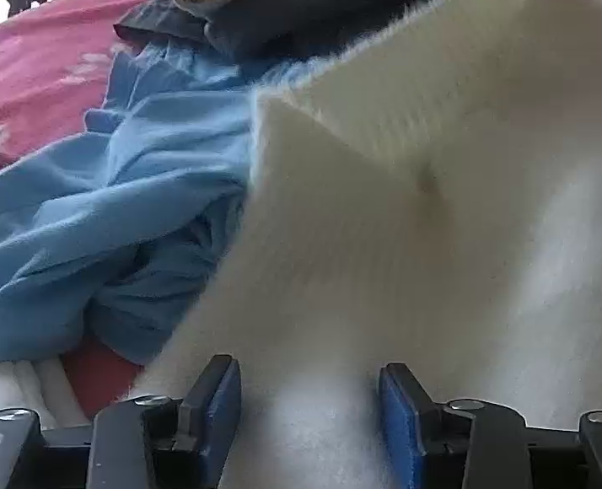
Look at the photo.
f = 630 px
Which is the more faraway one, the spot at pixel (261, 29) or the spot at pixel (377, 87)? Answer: spot at pixel (261, 29)
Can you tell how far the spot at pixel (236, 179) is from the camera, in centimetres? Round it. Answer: 19
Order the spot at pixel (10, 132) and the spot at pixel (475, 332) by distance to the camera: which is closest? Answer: spot at pixel (475, 332)
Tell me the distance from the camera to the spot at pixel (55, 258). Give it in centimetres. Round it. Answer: 19
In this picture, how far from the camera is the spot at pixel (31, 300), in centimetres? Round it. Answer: 19
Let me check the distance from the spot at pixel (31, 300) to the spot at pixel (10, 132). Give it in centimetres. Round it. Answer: 17
